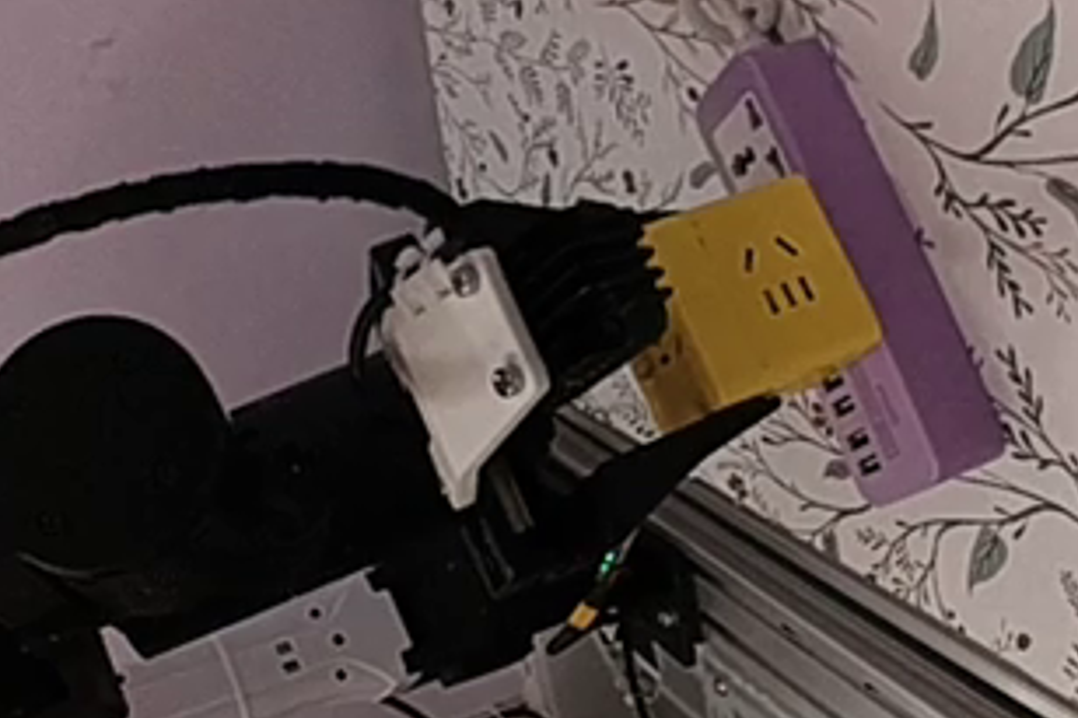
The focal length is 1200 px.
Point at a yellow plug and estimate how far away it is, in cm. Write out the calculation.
Location: (768, 299)
Edge pixels: (707, 208), (771, 393)
Size in pixels = √((771 - 707)² + (393 - 208)²) = 196 px
Real size ≈ 5.9 cm
Distance = focal length · real size / size in pixels = 1200 · 5.9 / 196 = 36.1 cm
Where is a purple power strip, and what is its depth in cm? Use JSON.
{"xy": [908, 411], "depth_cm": 37.5}
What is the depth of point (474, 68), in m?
0.676
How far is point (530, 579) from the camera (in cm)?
32.4
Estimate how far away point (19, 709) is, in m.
0.273
